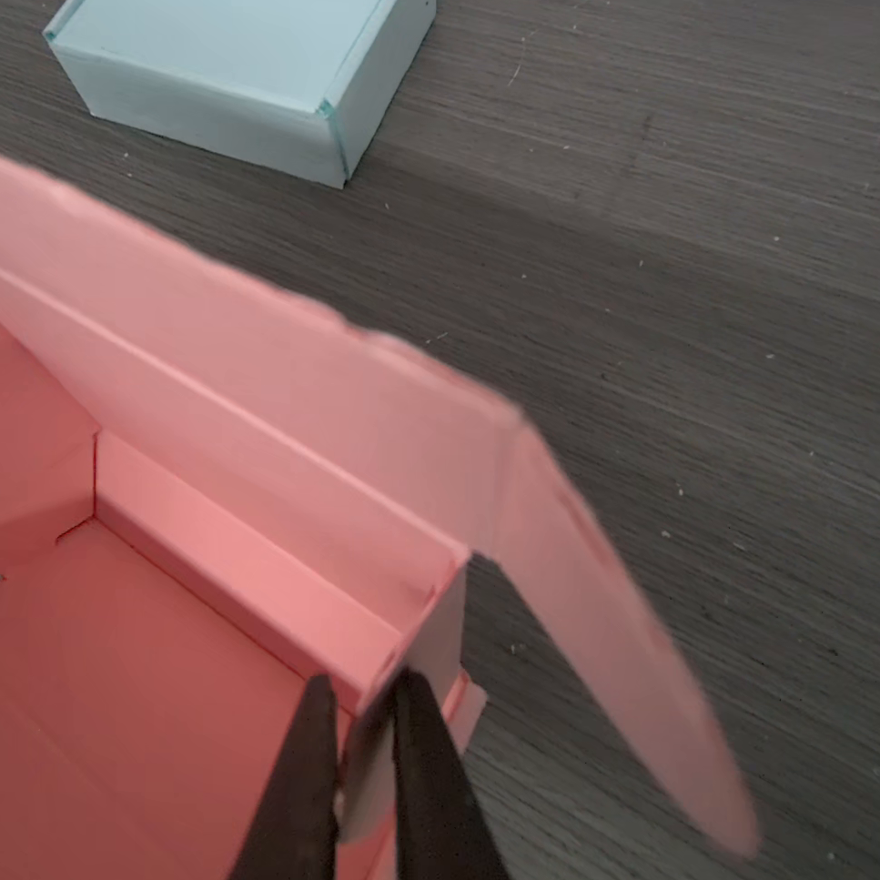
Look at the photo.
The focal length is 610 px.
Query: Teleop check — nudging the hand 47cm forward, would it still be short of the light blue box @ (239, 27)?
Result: No
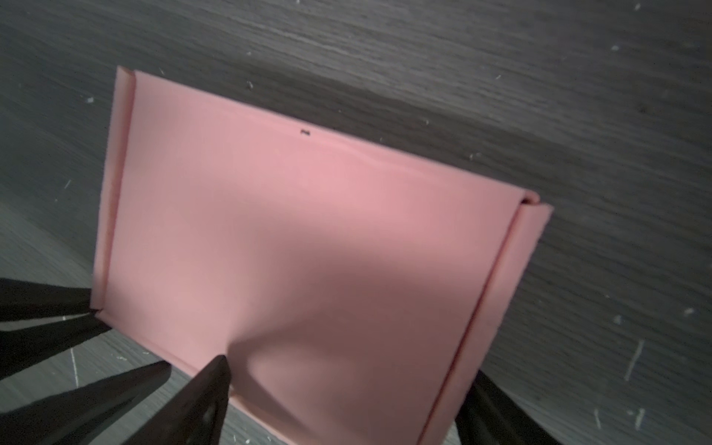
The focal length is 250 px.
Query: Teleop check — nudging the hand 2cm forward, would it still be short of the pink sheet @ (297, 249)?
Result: No
